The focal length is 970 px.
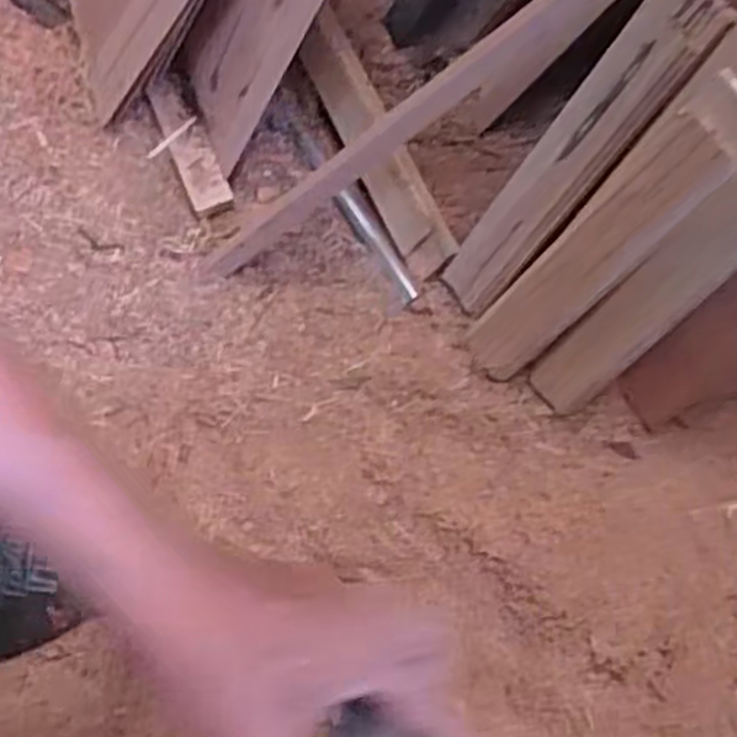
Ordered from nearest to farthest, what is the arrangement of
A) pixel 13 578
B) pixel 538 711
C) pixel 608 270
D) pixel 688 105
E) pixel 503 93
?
pixel 13 578, pixel 688 105, pixel 608 270, pixel 538 711, pixel 503 93

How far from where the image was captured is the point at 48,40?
1.390 meters

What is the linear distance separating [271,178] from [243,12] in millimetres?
225

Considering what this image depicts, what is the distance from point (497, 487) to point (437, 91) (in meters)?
0.476

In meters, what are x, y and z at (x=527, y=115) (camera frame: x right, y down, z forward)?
(0.221, -0.351, 1.349)

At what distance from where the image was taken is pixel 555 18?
3.439ft

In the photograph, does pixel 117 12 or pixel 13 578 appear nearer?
pixel 13 578

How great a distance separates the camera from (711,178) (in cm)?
88.0

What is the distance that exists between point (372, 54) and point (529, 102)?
25.0 centimetres

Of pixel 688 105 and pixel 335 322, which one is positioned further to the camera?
pixel 335 322

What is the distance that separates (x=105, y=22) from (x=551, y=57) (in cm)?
62.1

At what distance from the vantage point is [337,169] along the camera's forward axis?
116.0 cm

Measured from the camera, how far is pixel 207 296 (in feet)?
4.146

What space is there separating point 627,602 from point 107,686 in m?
0.639

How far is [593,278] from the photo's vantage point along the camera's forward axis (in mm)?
1041

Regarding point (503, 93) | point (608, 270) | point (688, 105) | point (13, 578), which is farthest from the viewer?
point (503, 93)

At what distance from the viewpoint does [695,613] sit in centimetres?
114.6

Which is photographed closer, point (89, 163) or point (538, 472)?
point (538, 472)

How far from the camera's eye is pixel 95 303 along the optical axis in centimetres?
125.1

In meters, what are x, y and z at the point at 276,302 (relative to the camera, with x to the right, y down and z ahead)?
(-0.123, -0.088, 1.275)

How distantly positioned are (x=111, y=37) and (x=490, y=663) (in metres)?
0.965

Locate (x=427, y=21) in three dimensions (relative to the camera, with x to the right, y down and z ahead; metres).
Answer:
(0.084, -0.498, 1.389)

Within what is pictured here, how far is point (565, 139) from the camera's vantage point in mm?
1059
